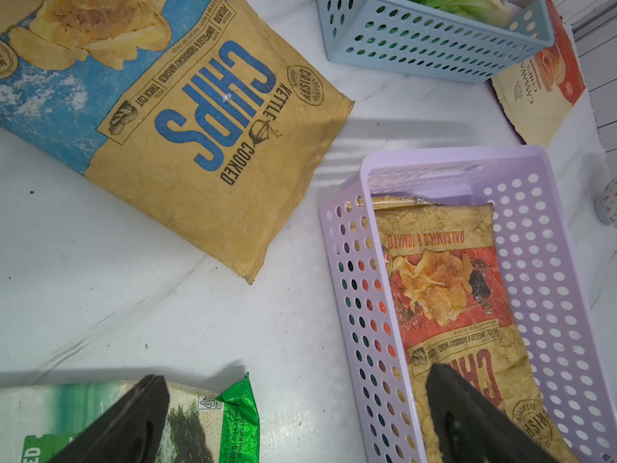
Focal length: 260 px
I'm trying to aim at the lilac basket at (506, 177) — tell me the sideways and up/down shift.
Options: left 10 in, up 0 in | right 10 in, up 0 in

right 10 in, up 0 in

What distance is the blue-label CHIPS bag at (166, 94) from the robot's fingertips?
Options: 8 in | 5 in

8 in

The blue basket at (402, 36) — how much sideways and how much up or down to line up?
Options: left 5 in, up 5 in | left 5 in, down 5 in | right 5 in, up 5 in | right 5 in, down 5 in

right 5 in, up 5 in

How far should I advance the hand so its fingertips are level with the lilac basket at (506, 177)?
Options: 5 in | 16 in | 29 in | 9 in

9 in

